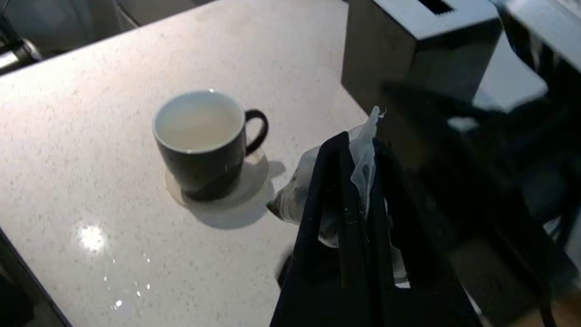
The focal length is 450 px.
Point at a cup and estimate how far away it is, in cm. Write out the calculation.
Position in the image: (199, 121)
Edges: (174, 179), (230, 96)
Span in the image = sqrt((230 - 174)^2 + (179 - 96)^2) = 100 px
Actual span: about 10.1 cm
Depth = focal length * actual span / span in the image = 450 * 10.1 / 100 = 45.5 cm
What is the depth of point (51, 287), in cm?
41.8
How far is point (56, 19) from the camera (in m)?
1.686
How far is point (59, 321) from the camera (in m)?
0.393
